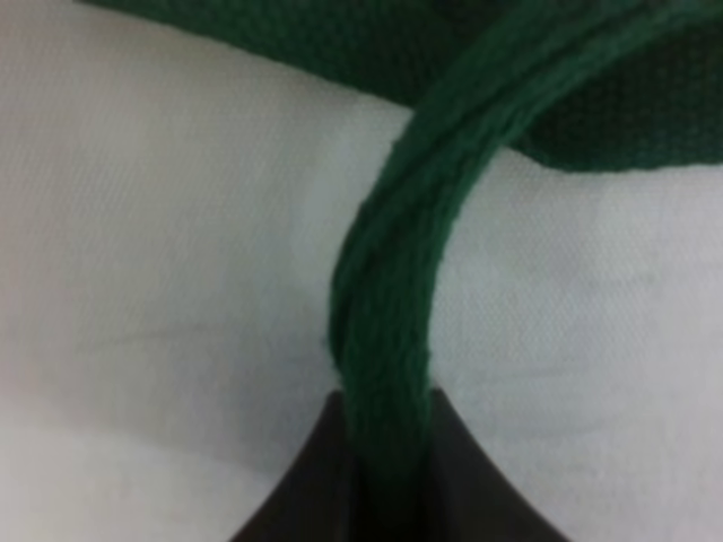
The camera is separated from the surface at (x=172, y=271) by 14.1 centimeters.
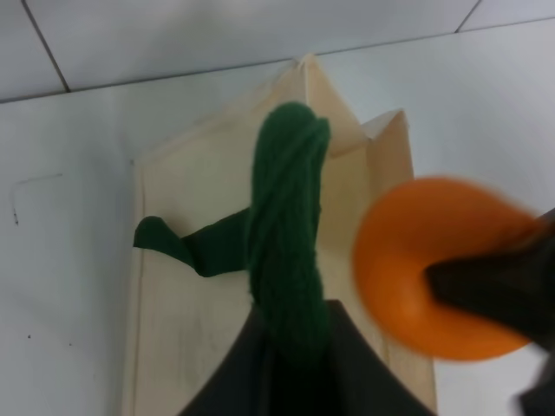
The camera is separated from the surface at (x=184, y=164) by 50.4 centimeters.
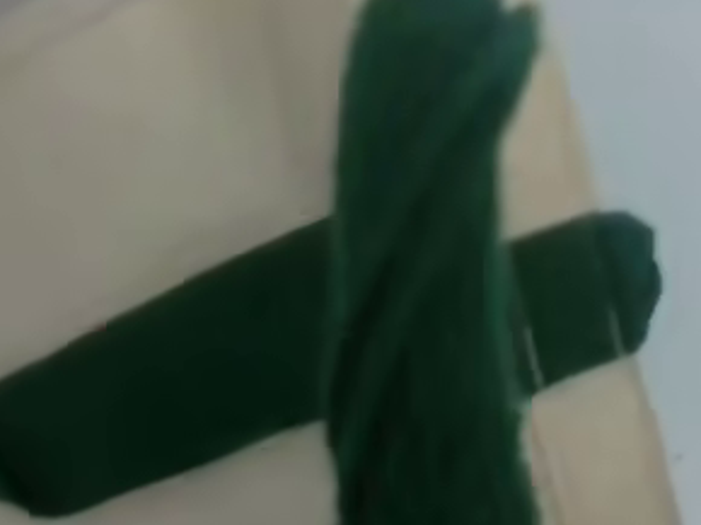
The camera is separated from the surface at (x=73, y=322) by 44.9 centimeters.
